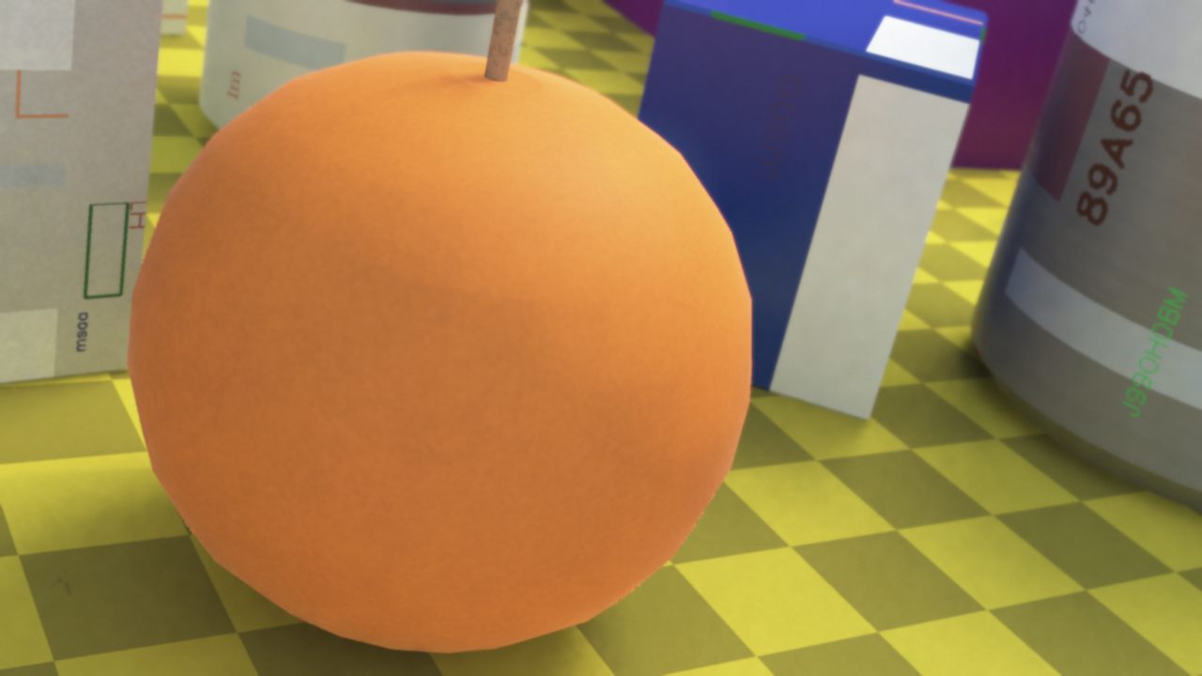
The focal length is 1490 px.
- camera range to the box at [818, 164]: 23.4 cm.
- the spot at [288, 630] depth value: 16.9 cm.
- the spot at [182, 452] camera distance: 14.7 cm.
- distance from camera to the spot at [666, 130]: 23.9 cm.
- the spot at [137, 435] depth from viewpoint: 20.0 cm.
- the spot at [270, 130] range from camera: 14.9 cm.
- depth reading for the spot at [593, 385]: 14.0 cm.
